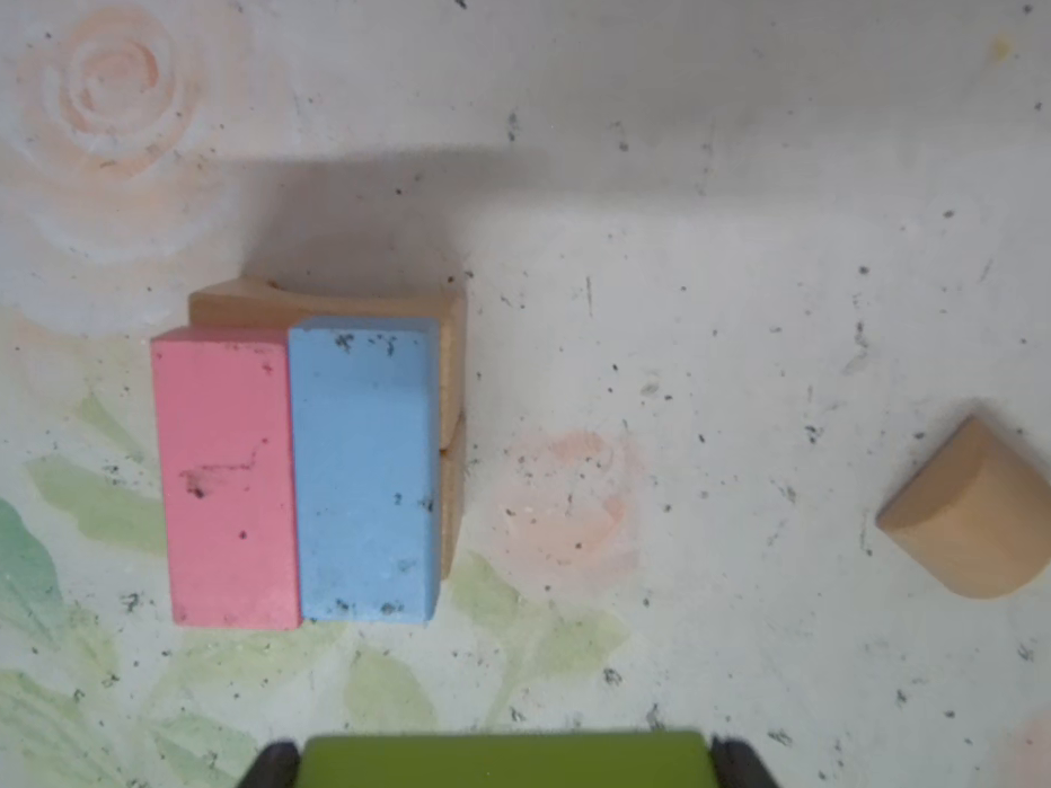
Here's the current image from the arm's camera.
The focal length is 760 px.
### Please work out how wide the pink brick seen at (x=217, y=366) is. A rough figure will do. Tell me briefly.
3 cm

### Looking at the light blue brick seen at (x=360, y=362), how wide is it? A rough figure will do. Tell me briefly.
I'd estimate 3 cm.

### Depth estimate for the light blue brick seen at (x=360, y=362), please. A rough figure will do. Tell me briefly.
15 cm.

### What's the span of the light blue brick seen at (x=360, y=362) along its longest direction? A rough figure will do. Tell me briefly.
Somewhere around 6 cm.

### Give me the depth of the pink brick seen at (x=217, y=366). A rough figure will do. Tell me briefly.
About 15 cm from the camera.

